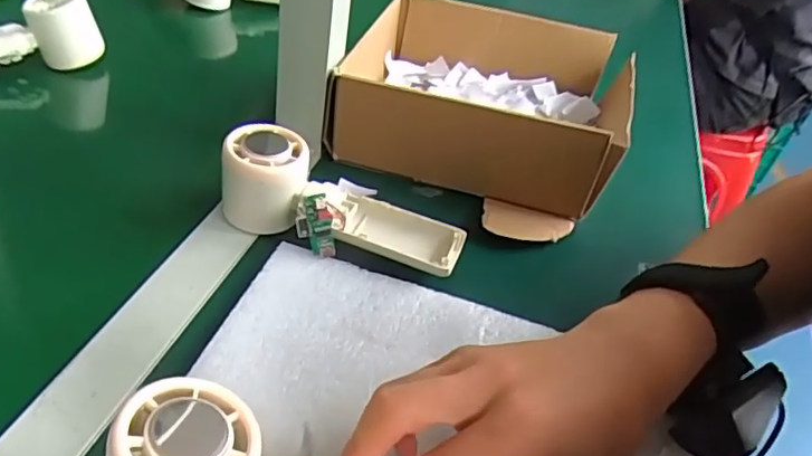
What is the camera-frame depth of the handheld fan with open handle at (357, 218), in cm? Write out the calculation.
Edges: (221, 176), (465, 232)
Real size parallel to the image plane ≈ 16.1 cm
Size in the image = √((465 - 221)² + (232 - 176)²) = 250 px
Focal length ≈ 630 px
Distance from the camera = focal length · real size / size in the image = 630 · 16.1 / 250 = 40.6 cm
